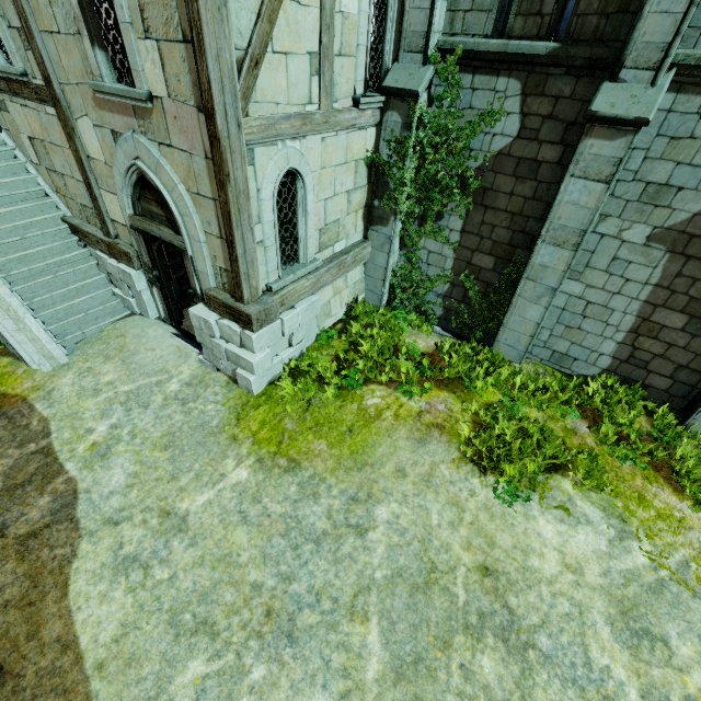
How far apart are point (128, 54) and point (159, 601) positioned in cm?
730

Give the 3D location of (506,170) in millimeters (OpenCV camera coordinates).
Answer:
(3075, -3550, 6906)

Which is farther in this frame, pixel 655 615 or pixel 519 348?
pixel 519 348

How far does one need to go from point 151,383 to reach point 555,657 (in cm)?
789

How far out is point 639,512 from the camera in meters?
5.42

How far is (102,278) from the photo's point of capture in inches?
344

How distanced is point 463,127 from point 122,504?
887 cm

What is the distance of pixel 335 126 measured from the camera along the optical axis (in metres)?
6.30

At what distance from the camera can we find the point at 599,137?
555cm

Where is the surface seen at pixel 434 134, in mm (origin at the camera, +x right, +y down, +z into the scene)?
(1756, -4532, 7344)

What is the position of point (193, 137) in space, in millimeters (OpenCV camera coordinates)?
(-2226, -3018, 4965)

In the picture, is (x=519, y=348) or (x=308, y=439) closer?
(x=308, y=439)

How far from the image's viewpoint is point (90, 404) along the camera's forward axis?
6777 mm

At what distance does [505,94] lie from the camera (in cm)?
641

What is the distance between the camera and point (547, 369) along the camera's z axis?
795 centimetres

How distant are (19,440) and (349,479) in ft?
19.0

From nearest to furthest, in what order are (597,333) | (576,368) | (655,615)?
(655,615) < (597,333) < (576,368)

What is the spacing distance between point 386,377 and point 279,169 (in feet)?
14.0

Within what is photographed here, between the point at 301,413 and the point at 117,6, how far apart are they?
6.41 meters

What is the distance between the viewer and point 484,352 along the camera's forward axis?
8.03m

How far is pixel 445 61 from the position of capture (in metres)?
6.71

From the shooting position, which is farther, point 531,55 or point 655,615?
point 531,55

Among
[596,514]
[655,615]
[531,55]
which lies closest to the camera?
[655,615]
